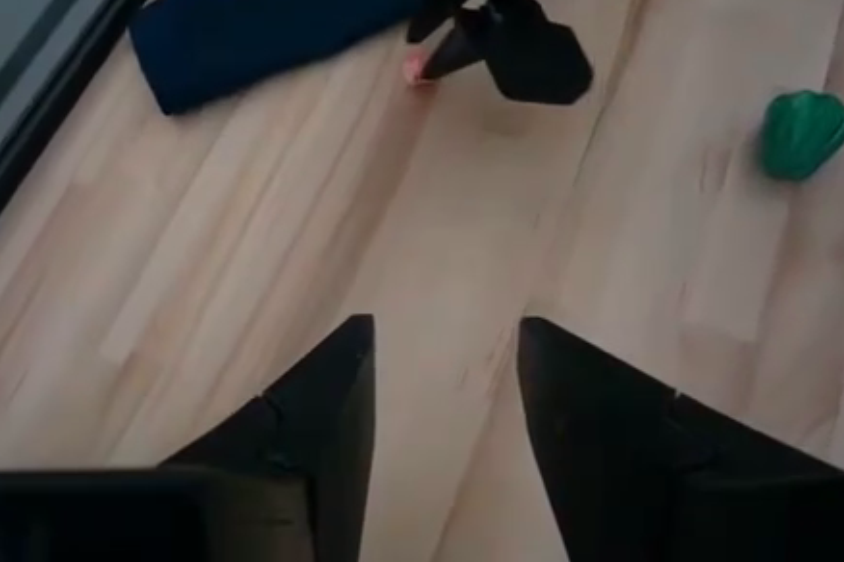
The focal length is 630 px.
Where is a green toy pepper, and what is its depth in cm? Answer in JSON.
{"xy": [808, 118], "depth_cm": 38.4}
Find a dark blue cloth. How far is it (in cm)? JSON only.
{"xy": [230, 27], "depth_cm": 49.1}
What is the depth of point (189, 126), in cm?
48.1
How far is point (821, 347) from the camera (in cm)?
37.4
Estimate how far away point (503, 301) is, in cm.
40.5
